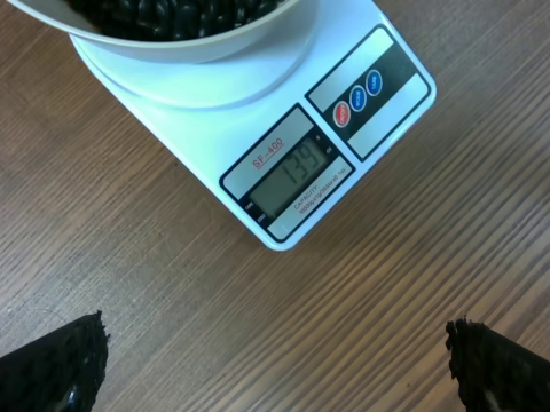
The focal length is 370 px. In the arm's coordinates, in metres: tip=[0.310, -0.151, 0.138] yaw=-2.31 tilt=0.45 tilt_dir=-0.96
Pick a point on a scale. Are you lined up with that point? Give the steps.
Scale: at (280, 118)
Going straight down, the gripper lands at: (261, 254)
Gap right in the image ~ 0.009 m
Gap up in the image ~ 0.084 m
Image right, in the arm's axes = (cos(yaw), sin(yaw)) = (cos(-2.31), sin(-2.31)) = (-0.674, -0.739)
Image up, in the arm's axes = (-sin(yaw), cos(yaw)) = (0.739, -0.674)
Move = gap right * image right + gap up * image up = 0.009 * (-0.674, -0.739) + 0.084 * (0.739, -0.674) = (0.056, -0.063) m
Target = tip + move = (0.310, -0.151) + (0.056, -0.063) = (0.366, -0.214) m
Distance to move = sqrt(0.056**2 + (-0.063)**2) = 0.084 m
Lined up (within 0.02 m)? 0.084 >= 0.02, so no
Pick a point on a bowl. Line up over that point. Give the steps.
Bowl: at (198, 50)
Going straight down, the gripper lands at: (261, 254)
Gap right in the image ~ -0.029 m
Gap up in the image ~ 0.093 m
Image right, in the arm's axes = (cos(yaw), sin(yaw)) = (cos(-2.31), sin(-2.31)) = (-0.674, -0.739)
Image up, in the arm's axes = (-sin(yaw), cos(yaw)) = (0.739, -0.674)
Move = gap right * image right + gap up * image up = -0.029 * (-0.674, -0.739) + 0.093 * (0.739, -0.674) = (0.088, -0.041) m
Target = tip + move = (0.310, -0.151) + (0.088, -0.041) = (0.398, -0.192) m
Distance to move = sqrt(0.088**2 + (-0.041)**2) = 0.097 m
Lined up before the move (within 0.02 m)? 0.097 >= 0.02, so no
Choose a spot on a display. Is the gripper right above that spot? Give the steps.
Display: at (290, 176)
Going straight down, the gripper lands at: (261, 254)
Gap right in the image ~ 0.016 m
Gap up in the image ~ 0.050 m
Image right, in the arm's axes = (cos(yaw), sin(yaw)) = (cos(-2.31), sin(-2.31)) = (-0.674, -0.739)
Image up, in the arm's axes = (-sin(yaw), cos(yaw)) = (0.739, -0.674)
Move = gap right * image right + gap up * image up = 0.016 * (-0.674, -0.739) + 0.050 * (0.739, -0.674) = (0.026, -0.046) m
Target = tip + move = (0.310, -0.151) + (0.026, -0.046) = (0.336, -0.197) m
Distance to move = sqrt(0.026**2 + (-0.046)**2) = 0.053 m
Lined up (within 0.02 m)? 0.053 >= 0.02, so no
